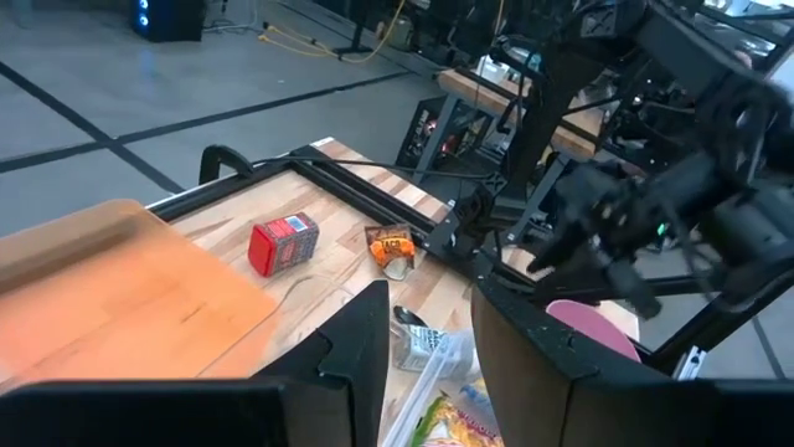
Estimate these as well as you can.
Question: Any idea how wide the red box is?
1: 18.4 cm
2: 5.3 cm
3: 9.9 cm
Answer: 3

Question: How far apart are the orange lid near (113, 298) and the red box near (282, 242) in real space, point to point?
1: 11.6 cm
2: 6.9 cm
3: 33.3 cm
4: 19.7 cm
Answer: 4

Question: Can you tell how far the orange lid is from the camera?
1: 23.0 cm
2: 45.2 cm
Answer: 2

